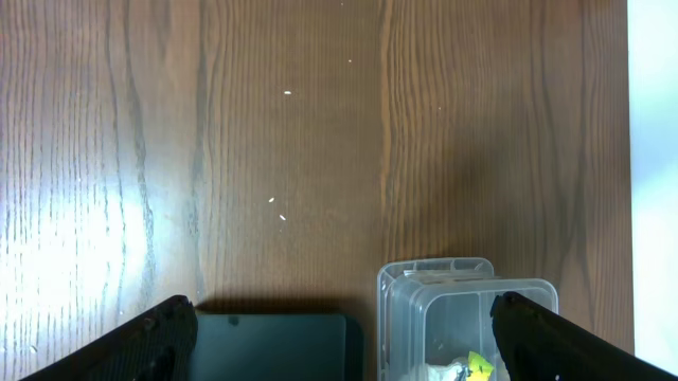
In terms of distance to the camera, which is greater: the spot at 227,222 or the spot at 530,36? Format: JSON
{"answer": "spot at 530,36"}

Length of the straight line joining the spot at 88,66 and the spot at 1,261? (Unit: inches) Format: JSON
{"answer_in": 7.7}

Give me the range from the camera to the spot at 1,261. (Unit: inches) Format: JSON
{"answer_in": 12.1}

How far off is the spot at 380,363 from whoever took this picture? (Unit: inches) Format: JSON
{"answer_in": 14.9}

The spot at 227,222 and the spot at 415,309: distance? (Unit: inches) Format: JSON
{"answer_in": 8.0}

Distance, the spot at 113,321 to the spot at 530,36? (Unit: inches) Format: JSON
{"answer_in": 22.6}

Is the gap between the camera and the spot at 88,66 smaller than 5.2 inches? Format: JSON
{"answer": false}

The spot at 415,309 is less than 8 inches from camera, true? Format: JSON
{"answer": false}

